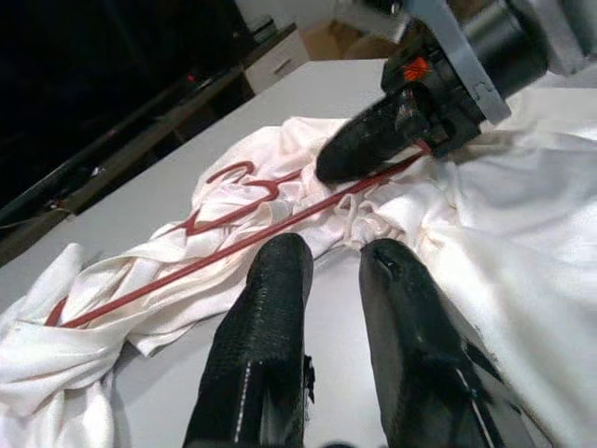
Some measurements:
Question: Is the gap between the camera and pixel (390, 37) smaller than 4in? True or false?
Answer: False.

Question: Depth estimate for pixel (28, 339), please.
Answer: About 260mm.

